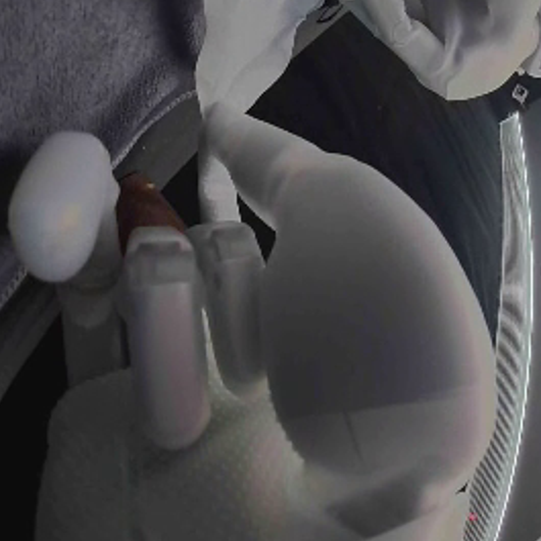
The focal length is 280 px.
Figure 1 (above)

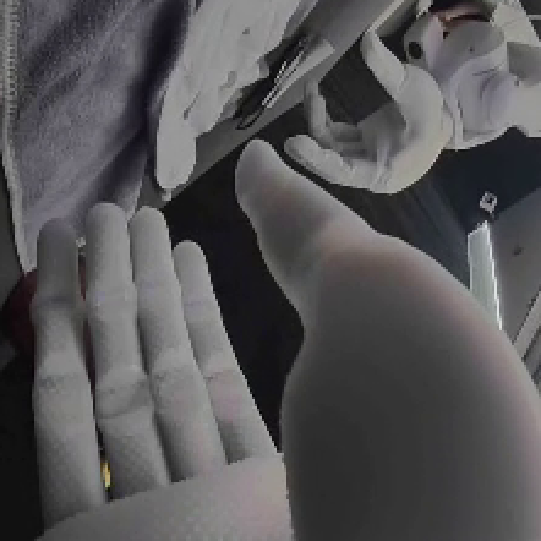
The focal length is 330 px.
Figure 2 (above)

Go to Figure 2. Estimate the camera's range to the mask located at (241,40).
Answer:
0.23 m
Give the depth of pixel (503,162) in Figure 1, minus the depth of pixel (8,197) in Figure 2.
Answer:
1.36 m
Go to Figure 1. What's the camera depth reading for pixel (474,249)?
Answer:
1.30 m
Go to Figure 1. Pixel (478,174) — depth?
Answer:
1.35 m
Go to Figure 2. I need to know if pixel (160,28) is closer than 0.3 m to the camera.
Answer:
yes
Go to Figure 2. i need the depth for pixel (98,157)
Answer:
0.19 m
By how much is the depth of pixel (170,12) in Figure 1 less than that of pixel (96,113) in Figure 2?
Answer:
0.09 m
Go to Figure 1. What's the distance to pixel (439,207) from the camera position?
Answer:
1.18 m
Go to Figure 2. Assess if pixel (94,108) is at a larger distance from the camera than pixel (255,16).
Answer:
no
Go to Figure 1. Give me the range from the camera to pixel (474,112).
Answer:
1.37 m
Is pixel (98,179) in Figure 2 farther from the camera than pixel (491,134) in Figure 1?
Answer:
no
